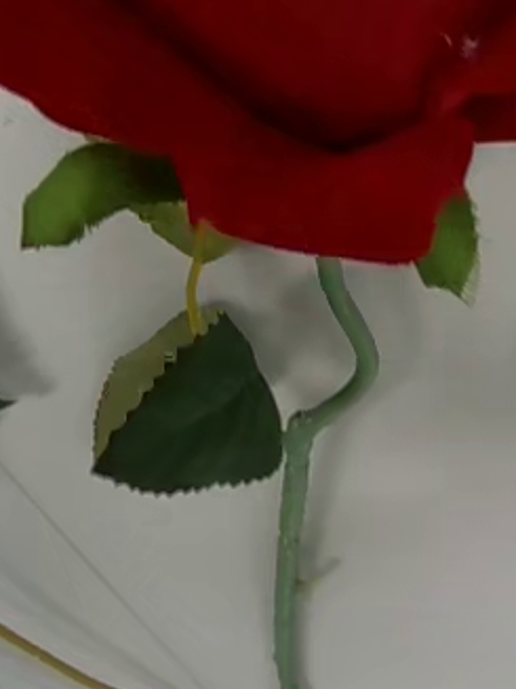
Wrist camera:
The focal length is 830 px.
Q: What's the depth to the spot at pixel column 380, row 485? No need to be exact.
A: roughly 0.20 metres
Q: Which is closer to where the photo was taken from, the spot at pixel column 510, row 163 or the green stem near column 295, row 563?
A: the spot at pixel column 510, row 163
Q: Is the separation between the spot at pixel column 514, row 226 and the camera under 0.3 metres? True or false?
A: true
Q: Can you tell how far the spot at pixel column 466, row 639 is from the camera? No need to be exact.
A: roughly 0.23 metres
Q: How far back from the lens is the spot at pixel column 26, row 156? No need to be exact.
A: roughly 0.17 metres
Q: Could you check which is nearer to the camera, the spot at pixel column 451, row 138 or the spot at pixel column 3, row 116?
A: the spot at pixel column 451, row 138
